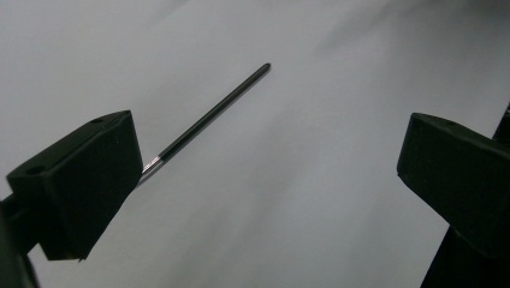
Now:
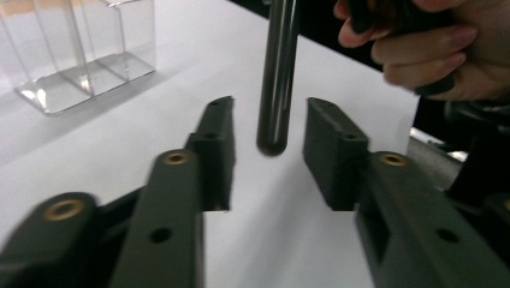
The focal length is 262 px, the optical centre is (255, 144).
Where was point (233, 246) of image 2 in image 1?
[363, 81]
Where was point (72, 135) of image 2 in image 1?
out of view
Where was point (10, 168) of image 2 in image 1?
[169, 20]
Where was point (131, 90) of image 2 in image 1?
out of view
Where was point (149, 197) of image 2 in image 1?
on the gripper
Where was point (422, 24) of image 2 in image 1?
out of view
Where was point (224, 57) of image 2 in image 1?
out of view
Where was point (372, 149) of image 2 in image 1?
out of view
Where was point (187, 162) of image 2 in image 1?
on the gripper
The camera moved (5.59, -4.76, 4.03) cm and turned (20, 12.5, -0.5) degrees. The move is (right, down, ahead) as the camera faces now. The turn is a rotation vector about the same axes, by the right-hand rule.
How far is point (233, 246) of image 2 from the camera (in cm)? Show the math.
Match in image 1: (363, 81)
Lens distortion: small
Corrected for the turn = (363, 81) rotated by (-20, -12.5, 0.5) degrees = (299, 176)
Parallax in y = 176 - 246 = -70 px
Pixels from centre = 176 - 144 = 32 px
Depth = (focal length * move down - pixels from centre * move ahead) / parallax = (262 * (-4.76) - 32 * 4.03) / (-70) = (-1247.12 - 128.96) / (-70) = -1376.08 / (-70) = 19.7 cm
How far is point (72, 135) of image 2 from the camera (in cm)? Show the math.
Match in image 1: out of view, so can't triangulate
Estimated depth ~ 22.7 cm
